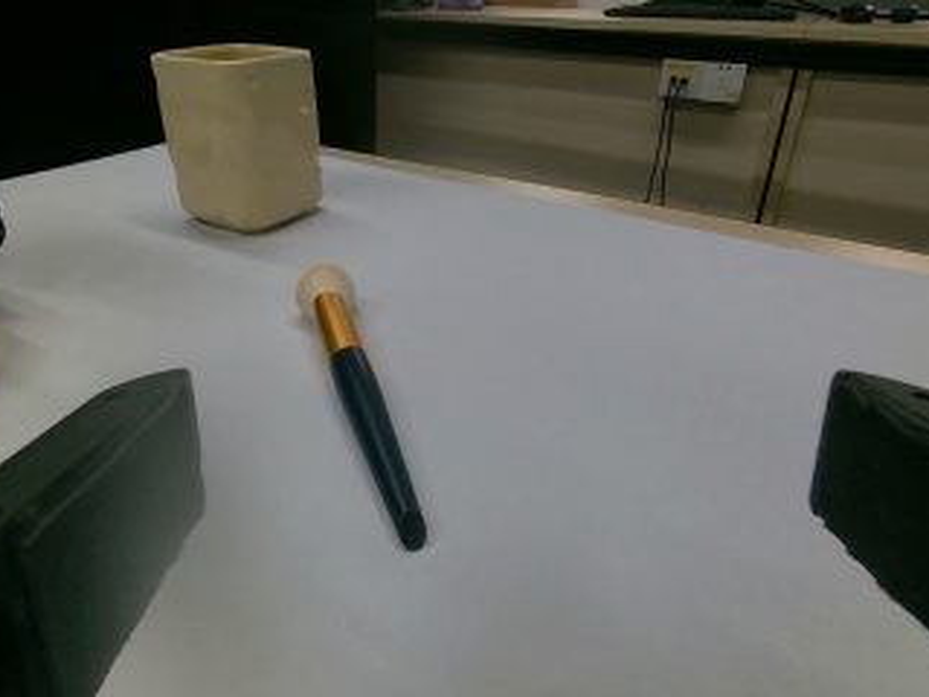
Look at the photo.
(1) Give your best guess for how wide the cup at (x=233, y=88) is. [meters] Use a full sentence.
Solution: A gripper closing on the cup at (x=233, y=88) needs an opening of about 0.096 metres.
